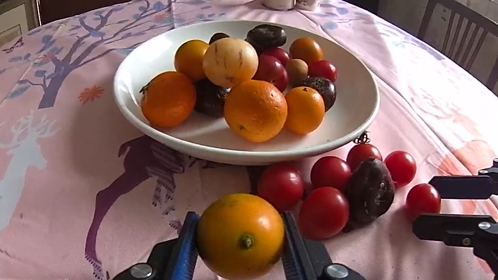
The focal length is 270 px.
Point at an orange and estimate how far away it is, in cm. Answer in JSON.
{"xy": [241, 230], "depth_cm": 9.6}
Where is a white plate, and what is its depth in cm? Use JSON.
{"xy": [339, 123], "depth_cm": 23.0}
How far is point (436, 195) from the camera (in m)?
0.158
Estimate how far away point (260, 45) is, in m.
0.271
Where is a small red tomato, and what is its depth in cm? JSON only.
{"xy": [324, 210], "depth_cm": 15.2}
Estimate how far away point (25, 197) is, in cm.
17.2
